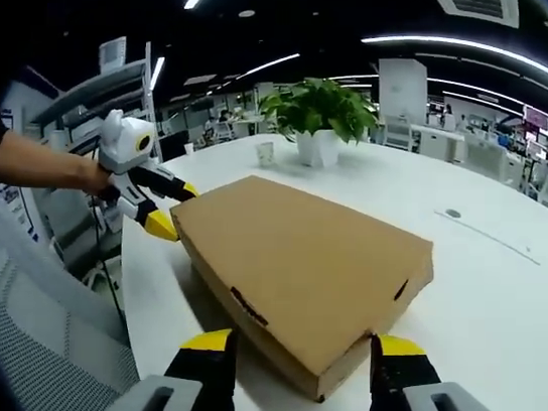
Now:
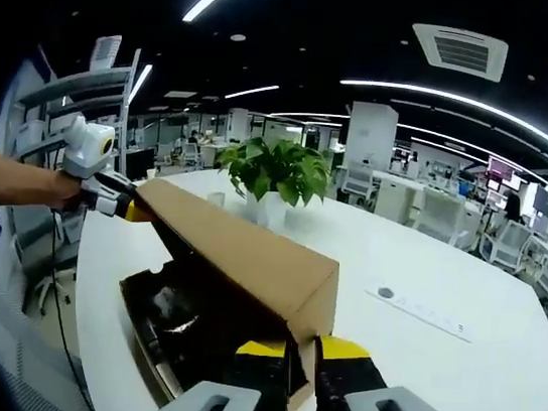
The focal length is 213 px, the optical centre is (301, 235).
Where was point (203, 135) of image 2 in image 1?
[232, 113]
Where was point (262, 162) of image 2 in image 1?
[309, 102]
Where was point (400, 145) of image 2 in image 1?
[433, 100]
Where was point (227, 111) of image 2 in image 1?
[251, 87]
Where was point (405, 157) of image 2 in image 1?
[440, 111]
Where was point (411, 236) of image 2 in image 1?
[463, 173]
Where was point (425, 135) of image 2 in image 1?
[456, 88]
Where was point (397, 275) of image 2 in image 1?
[459, 201]
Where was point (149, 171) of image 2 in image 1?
[187, 146]
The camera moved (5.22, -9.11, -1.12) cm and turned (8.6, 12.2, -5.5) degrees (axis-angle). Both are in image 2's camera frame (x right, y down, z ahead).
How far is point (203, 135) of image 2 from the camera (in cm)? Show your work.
In image 1: (232, 113)
Lens distortion: too large to triangulate
Depth ≈ 551.1 cm
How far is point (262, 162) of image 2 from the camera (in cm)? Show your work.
In image 1: (309, 102)
Lens distortion: too large to triangulate
Depth ≈ 59.1 cm
